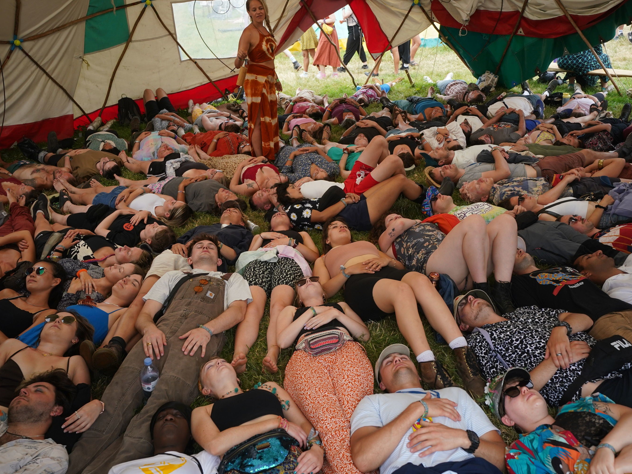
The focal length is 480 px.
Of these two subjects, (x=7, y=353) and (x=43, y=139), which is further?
(x=43, y=139)

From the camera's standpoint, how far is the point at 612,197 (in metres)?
4.38

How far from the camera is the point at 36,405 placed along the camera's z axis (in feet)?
9.24

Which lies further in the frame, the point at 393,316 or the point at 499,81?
the point at 499,81

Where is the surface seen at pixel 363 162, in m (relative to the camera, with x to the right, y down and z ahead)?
(0.57, -0.88, 5.62)

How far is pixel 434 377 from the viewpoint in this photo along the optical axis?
2.95 meters

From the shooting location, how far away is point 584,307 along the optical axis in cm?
316

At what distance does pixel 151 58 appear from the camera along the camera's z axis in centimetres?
971

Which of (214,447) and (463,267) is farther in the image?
(463,267)

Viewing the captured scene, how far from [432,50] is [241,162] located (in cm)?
948

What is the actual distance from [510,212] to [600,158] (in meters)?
1.97

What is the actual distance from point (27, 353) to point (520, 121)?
666cm

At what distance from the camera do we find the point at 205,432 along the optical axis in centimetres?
265

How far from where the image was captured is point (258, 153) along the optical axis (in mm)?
7256

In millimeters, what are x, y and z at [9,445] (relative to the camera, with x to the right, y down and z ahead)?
(-1673, 1136, 2688)

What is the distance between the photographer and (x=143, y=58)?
963cm

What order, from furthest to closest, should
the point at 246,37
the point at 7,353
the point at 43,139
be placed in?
1. the point at 43,139
2. the point at 246,37
3. the point at 7,353

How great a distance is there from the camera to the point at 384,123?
7.76 m

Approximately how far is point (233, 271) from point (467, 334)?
2.21 metres

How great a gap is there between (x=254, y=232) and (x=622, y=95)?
24.8ft

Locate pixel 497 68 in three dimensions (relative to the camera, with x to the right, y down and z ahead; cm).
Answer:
(372, -346, 962)

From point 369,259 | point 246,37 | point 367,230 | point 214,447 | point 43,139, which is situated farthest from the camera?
point 43,139

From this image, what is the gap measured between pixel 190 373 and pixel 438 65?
450 inches
